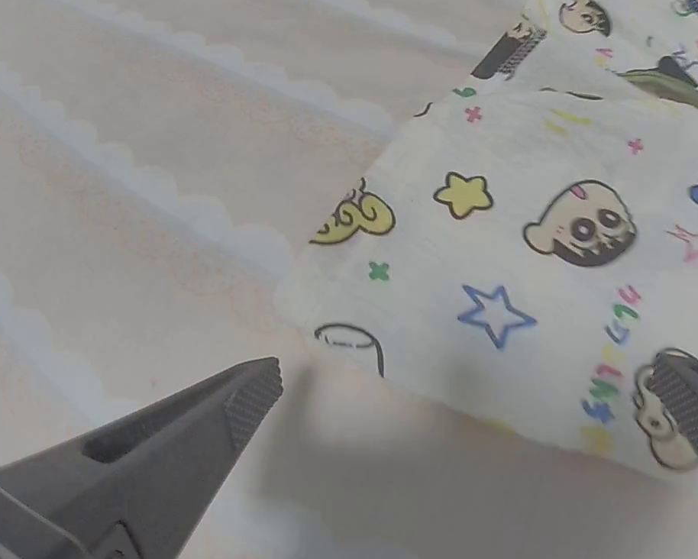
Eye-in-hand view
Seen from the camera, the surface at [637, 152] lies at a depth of 5.9 inches.
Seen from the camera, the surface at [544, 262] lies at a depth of 5.4 inches.
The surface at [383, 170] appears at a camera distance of 6.2 inches.
